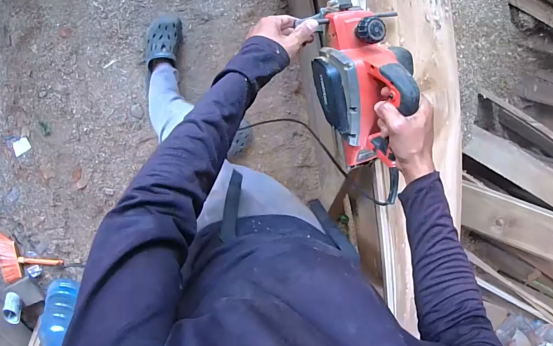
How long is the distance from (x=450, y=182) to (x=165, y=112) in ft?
2.345

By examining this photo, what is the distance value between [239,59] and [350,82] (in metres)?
0.161

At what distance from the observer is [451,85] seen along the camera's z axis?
0.608m

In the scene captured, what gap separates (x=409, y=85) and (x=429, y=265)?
0.243 m

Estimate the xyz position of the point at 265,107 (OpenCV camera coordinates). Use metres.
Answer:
(-0.046, -0.258, 1.312)

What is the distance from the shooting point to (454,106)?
2.058ft

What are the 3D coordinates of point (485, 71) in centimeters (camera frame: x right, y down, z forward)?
(101.8, -51.3, 137.2)

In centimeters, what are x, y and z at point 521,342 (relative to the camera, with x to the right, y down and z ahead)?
(121.9, 89.1, 121.3)

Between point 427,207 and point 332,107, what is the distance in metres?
0.201

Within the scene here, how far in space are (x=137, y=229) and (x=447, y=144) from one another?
0.622 metres

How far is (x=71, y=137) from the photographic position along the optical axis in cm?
114.5

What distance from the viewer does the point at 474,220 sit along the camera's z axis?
4.203 ft

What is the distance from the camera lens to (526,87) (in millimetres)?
1377

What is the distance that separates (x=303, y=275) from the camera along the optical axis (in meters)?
0.353

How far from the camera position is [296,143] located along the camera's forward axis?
4.615 ft

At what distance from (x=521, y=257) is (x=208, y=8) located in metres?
1.848

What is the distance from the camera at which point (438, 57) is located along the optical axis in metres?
0.580

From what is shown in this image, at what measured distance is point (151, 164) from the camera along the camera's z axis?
348 millimetres
